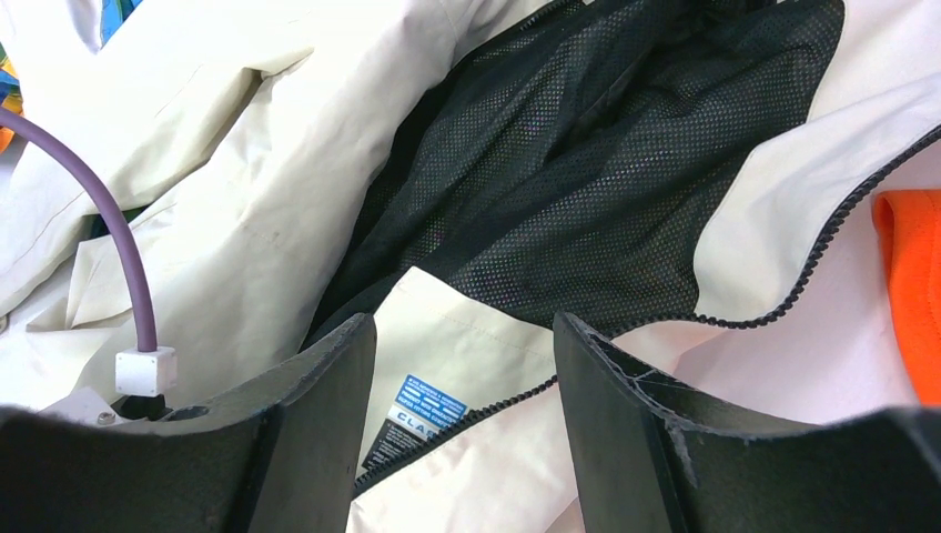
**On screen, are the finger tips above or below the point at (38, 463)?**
above

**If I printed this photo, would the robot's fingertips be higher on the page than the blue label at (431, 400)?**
yes

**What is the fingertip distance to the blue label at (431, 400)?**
0.142 metres

